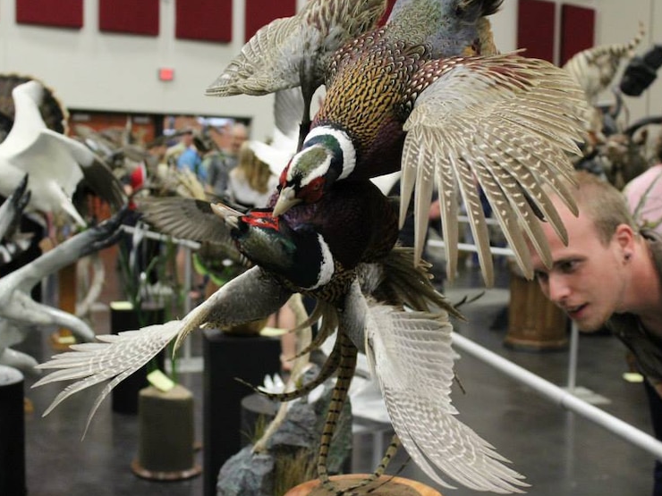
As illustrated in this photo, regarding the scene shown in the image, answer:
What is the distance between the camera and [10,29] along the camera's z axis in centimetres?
804

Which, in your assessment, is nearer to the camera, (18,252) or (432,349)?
(432,349)

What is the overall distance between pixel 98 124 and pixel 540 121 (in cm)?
850

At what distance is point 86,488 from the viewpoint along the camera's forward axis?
2.98 m

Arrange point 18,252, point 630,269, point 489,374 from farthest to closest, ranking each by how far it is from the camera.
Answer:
point 489,374 > point 18,252 > point 630,269

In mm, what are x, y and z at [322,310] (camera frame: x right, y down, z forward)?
(-12, 88, 1077)

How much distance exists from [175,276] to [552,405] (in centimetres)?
204

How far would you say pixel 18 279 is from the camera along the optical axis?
241cm

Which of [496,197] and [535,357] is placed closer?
[496,197]

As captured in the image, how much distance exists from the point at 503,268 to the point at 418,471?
14.1 feet

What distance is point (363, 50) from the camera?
92 cm

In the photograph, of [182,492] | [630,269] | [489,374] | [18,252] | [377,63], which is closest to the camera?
[377,63]

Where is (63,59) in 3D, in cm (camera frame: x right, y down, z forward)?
(-291, -205, 831)

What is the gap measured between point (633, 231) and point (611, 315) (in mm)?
186

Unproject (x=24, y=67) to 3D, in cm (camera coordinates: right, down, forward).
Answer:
(-329, -194, 821)

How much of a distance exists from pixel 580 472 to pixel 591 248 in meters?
2.22

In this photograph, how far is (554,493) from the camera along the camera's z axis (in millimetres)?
2917

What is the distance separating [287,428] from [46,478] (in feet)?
4.74

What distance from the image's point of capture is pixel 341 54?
0.96 meters

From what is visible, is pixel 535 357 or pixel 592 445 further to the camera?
pixel 535 357

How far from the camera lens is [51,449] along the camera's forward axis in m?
3.34

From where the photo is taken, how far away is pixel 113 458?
3.30 m

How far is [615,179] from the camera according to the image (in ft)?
14.3
